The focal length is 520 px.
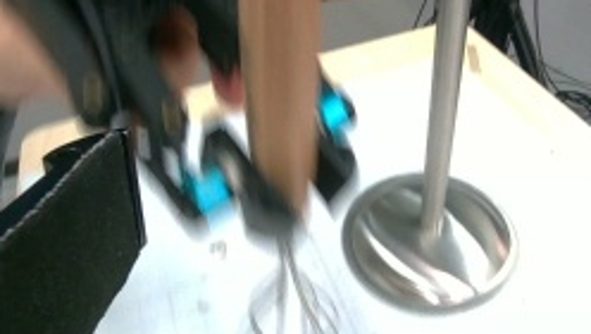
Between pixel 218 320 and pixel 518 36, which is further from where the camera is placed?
pixel 518 36

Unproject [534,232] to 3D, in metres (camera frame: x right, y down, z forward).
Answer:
(0.206, 0.056, 0.436)

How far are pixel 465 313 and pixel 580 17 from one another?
1856 millimetres

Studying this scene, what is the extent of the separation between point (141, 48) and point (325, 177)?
0.067 metres

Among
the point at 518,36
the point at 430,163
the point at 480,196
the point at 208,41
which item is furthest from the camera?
the point at 518,36

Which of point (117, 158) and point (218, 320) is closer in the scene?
point (117, 158)

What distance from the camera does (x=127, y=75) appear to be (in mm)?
150

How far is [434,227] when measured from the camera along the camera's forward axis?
1.405ft

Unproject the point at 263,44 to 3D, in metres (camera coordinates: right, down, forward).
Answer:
(-0.008, -0.030, 0.127)

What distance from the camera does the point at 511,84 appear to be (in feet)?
1.948

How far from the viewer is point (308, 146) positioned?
0.485 feet

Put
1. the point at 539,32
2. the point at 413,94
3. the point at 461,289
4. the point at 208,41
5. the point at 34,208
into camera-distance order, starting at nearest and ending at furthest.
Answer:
the point at 34,208, the point at 208,41, the point at 461,289, the point at 413,94, the point at 539,32

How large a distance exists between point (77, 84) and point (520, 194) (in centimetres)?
41.9

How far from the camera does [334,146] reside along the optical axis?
0.157 metres

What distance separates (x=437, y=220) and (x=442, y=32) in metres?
0.176

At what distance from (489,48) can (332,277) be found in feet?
1.331

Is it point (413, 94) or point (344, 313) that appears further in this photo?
point (413, 94)

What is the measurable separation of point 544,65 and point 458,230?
1451mm

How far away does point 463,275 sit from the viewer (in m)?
0.409

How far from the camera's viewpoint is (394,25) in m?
1.947

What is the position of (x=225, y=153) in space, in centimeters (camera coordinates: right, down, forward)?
(-2.0, -0.4, 15.2)

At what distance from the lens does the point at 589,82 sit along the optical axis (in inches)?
61.91

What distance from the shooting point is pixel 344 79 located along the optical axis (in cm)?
62.4
